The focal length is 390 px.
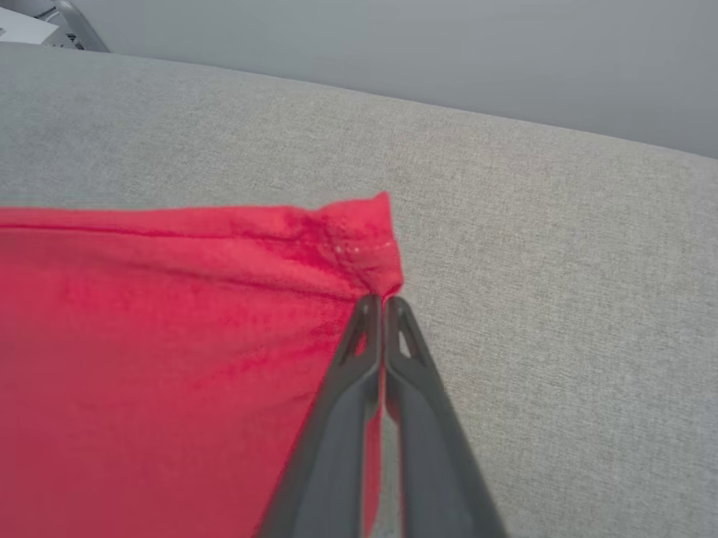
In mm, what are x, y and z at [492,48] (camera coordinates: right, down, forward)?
(149, -247, 424)

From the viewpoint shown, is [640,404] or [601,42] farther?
[601,42]

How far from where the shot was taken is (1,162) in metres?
0.309

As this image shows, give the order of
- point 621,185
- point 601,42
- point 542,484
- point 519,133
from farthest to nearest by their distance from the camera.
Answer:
point 601,42 > point 519,133 > point 621,185 > point 542,484

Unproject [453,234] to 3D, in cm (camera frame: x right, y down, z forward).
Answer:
(6.2, -2.2, 25.0)

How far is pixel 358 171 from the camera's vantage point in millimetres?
279

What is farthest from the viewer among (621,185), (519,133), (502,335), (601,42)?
(601,42)

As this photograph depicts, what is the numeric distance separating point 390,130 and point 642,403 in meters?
0.242

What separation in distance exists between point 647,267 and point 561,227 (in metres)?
0.056

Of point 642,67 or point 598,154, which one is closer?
point 598,154

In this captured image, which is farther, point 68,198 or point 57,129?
point 57,129

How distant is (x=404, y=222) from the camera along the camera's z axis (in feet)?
0.831

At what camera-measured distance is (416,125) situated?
0.991ft

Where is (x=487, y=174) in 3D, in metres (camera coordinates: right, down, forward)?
(0.092, -0.068, 0.274)

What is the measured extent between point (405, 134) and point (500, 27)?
0.703 feet

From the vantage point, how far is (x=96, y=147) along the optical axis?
1.005 feet

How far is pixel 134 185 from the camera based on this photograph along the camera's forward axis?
0.285m

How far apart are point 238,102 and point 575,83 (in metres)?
0.364

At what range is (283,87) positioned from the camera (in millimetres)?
336

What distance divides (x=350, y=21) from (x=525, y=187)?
333 millimetres

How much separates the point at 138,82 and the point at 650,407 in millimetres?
454

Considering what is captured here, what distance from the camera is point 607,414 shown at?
200 millimetres

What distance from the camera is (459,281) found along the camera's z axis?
235 millimetres
